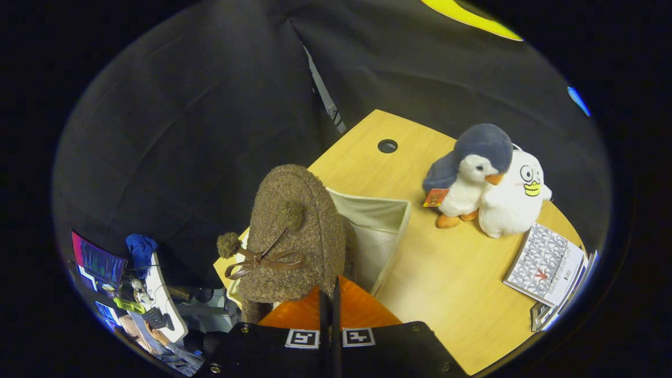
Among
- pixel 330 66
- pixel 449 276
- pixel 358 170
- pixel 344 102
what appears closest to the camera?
pixel 449 276

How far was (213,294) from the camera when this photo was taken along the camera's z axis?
955 millimetres

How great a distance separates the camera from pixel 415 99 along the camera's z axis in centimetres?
48.6

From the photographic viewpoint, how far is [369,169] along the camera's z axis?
46.6cm

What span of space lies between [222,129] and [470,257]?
0.823 meters

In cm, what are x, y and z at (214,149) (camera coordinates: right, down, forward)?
(-44.0, -17.3, 56.5)

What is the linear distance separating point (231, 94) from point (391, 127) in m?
0.547

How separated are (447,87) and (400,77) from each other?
153 millimetres

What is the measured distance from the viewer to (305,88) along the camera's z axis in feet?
2.109

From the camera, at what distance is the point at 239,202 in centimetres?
77.5

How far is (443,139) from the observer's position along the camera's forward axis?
1.525ft

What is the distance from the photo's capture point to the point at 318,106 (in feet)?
2.414

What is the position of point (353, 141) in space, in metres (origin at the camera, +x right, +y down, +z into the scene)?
(0.052, -0.163, 0.540)

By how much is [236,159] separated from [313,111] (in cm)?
39.1

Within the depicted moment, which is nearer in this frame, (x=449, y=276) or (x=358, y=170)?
(x=449, y=276)

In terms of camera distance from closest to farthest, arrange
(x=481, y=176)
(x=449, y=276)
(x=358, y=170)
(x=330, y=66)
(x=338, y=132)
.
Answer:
(x=481, y=176) < (x=449, y=276) < (x=358, y=170) < (x=330, y=66) < (x=338, y=132)

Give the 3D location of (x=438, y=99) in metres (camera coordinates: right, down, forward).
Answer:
(0.299, -0.304, 0.423)

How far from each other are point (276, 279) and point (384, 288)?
273mm

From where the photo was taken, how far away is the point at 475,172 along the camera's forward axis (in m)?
0.208

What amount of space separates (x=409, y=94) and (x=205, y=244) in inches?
45.33

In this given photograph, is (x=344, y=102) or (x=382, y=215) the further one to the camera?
(x=344, y=102)

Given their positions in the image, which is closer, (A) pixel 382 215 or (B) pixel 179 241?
(A) pixel 382 215

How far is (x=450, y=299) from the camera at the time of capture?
0.792 ft
